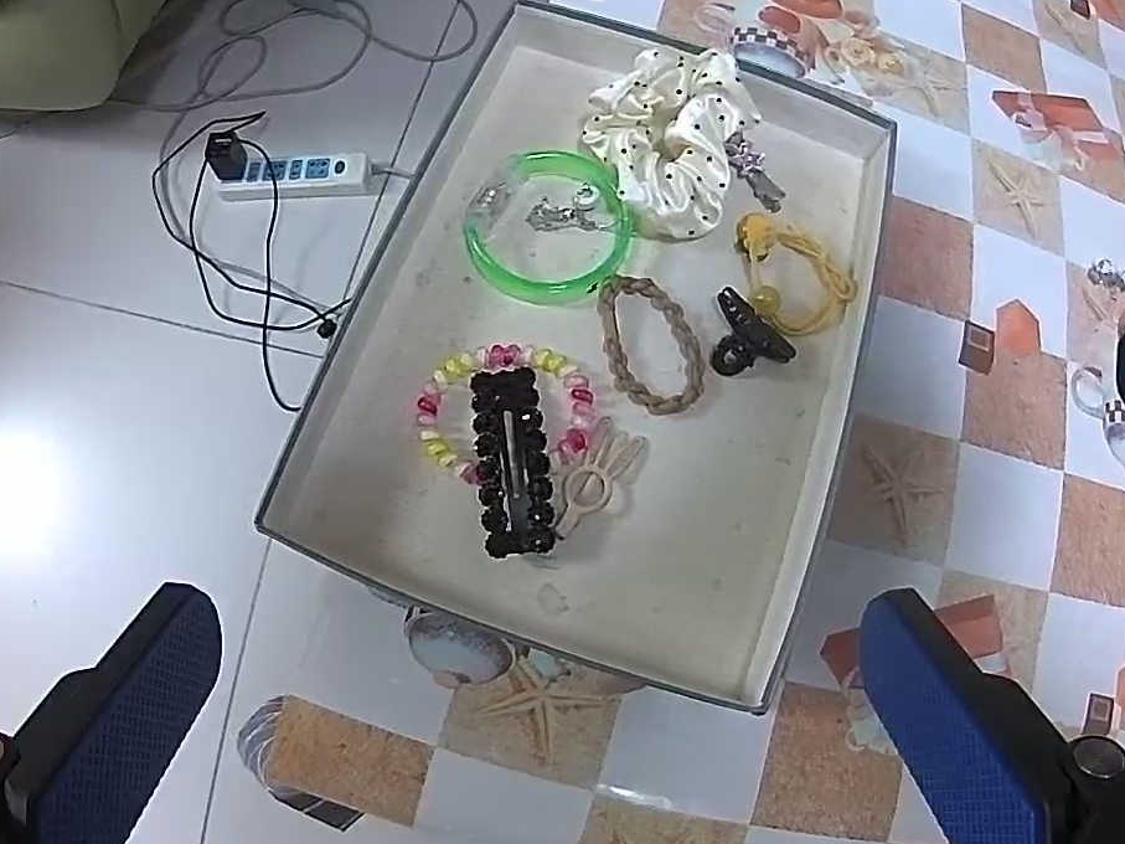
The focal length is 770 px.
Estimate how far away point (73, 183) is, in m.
1.03
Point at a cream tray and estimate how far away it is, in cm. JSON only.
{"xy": [675, 588], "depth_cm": 30.4}
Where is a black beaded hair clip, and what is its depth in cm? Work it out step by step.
Pixel: (510, 443)
Edge pixels: (503, 370), (521, 552)
Size in the image = √((521 − 503)² + (552 − 370)²) = 183 px
Real size ≈ 7.7 cm
Depth = focal length × real size / size in the image = 770 × 7.7 / 183 = 32.4 cm
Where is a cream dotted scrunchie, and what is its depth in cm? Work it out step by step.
Pixel: (661, 124)
Edge pixels: (634, 69), (724, 197)
Size in the image = √((724 − 634)² + (197 − 69)²) = 156 px
Real size ≈ 7.3 cm
Depth = focal length × real size / size in the image = 770 × 7.3 / 156 = 36.0 cm
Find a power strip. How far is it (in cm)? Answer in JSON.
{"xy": [295, 174], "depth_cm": 99.9}
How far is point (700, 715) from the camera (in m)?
0.29
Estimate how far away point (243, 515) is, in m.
0.87
